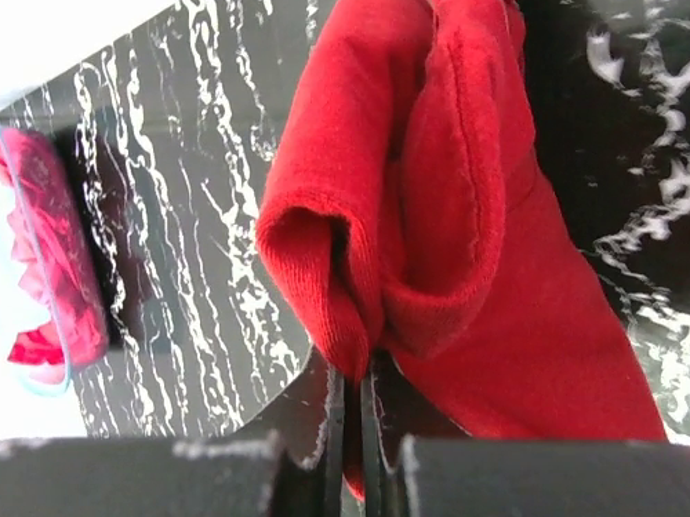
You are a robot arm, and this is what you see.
Distance of the spot at (319,230) from camera < 7 cm?
A. No B. Yes
A.
depth from camera for the spot at (17,425)
A. 471 cm B. 83 cm C. 264 cm D. 148 cm
B.
How far into the scene is the spot at (104,195), counting from the camera?
A. 64 cm B. 37 cm
A.
distance the spot at (221,417) and the spot at (17,425)
A. 45 cm B. 21 cm
A.
The spot at (365,105) is less than 6.3 cm from camera, true?
A. Yes B. No
B.
Give me the range from the camera to the spot at (221,417).
A. 127 cm B. 59 cm
B.
